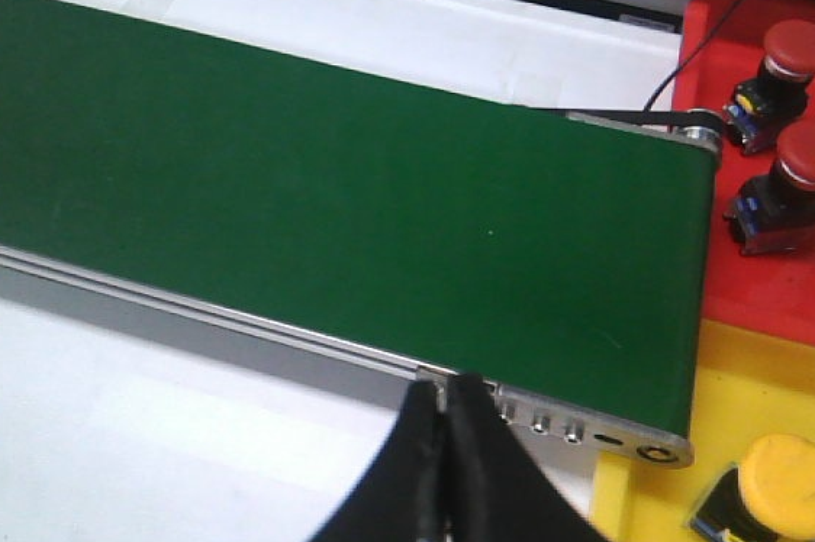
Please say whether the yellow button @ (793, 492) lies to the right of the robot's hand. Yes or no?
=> Yes
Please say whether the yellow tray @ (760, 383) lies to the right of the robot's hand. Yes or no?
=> Yes
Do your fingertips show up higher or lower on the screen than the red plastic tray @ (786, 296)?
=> Lower
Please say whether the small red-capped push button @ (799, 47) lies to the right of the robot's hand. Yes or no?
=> Yes
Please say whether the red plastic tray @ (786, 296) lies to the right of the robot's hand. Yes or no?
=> Yes
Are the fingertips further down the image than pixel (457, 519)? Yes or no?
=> No
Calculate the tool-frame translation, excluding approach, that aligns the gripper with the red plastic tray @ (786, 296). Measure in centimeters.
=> Right: 18.4 cm, down: 9.5 cm
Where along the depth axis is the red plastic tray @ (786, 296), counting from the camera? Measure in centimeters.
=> 39.1 cm
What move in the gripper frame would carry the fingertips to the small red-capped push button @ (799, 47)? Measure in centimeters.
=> Right: 18.9 cm, up: 3.2 cm, forward: 30.3 cm
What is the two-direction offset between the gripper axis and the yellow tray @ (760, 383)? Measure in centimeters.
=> Right: 15.8 cm, down: 12.5 cm
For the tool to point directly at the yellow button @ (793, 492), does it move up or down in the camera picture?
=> Down
